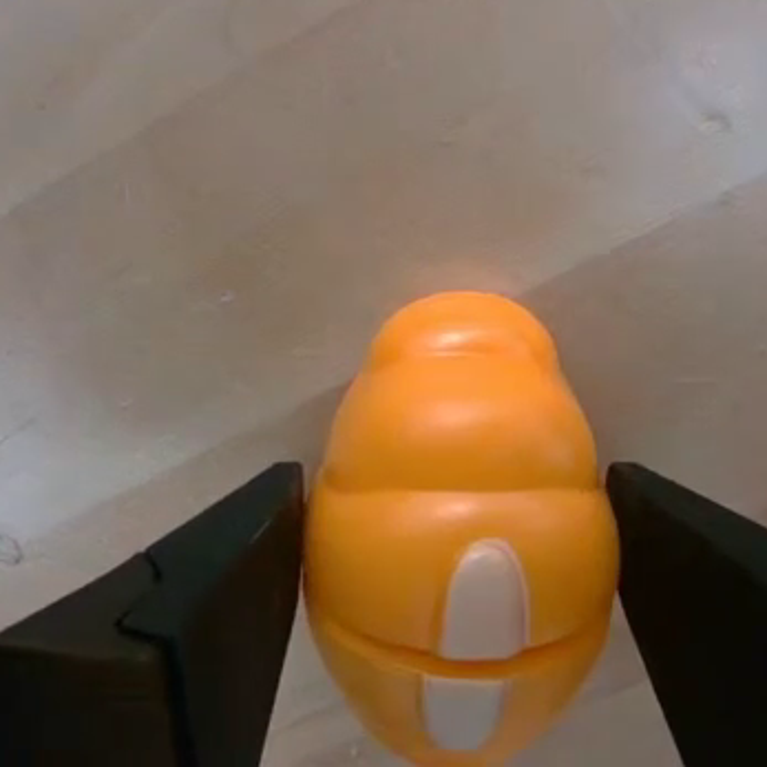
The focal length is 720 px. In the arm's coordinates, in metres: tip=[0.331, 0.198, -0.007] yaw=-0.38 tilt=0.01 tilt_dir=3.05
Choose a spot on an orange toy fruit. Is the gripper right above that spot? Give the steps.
Orange toy fruit: at (458, 524)
Spot straight below the gripper: (468, 500)
Offset right in the image ≈ -0.003 m
Offset up in the image ≈ 0.010 m, ignoring height (the point only appears below the landing spot because of the viewpoint)
Image right, in the arm's axes = (cos(yaw), sin(yaw)) = (cos(-0.38), sin(-0.38)) = (0.929, -0.371)
Image up, in the arm's axes = (-sin(yaw), cos(yaw)) = (0.371, 0.929)
Move = offset right × image right + offset up × image up = -0.003 × (0.929, -0.371) + 0.010 × (0.371, 0.929) = (0.001, 0.010) m
New position = tip + move = (0.331, 0.198) + (0.001, 0.010) = (0.332, 0.208) m
Length of the move = √(0.001² + 0.010²) = 0.010 m
Lined up (within 0.02 m)? 0.010 < 0.02, so yes
